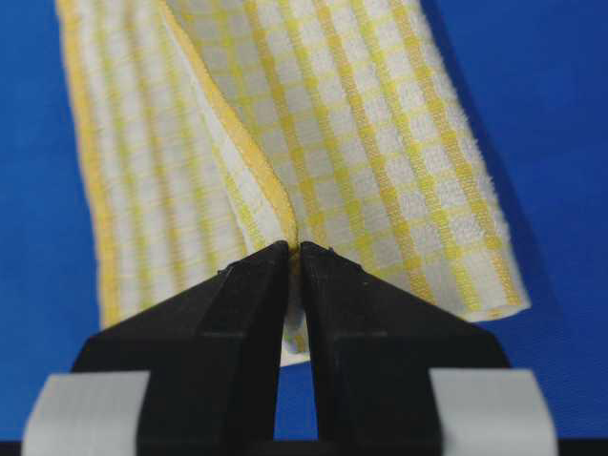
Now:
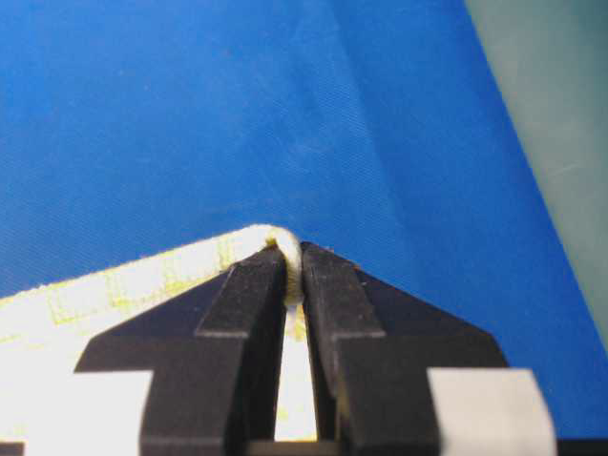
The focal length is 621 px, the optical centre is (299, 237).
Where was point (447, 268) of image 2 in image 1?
out of view
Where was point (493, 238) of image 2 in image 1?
out of view
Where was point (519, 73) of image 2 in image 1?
out of view
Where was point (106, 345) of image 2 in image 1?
on the gripper
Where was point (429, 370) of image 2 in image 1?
on the gripper
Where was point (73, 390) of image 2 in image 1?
on the gripper
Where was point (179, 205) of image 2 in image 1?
out of view
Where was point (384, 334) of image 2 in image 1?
on the gripper
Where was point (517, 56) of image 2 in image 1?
out of view
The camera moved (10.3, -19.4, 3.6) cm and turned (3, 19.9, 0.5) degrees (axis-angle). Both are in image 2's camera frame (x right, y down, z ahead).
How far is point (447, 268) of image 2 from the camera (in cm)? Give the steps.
Same point in image 1: out of view, so can't triangulate
Estimated depth ≈ 28.4 cm
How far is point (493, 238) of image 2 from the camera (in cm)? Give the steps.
Same point in image 1: out of view, so can't triangulate
Estimated depth ≈ 29.3 cm
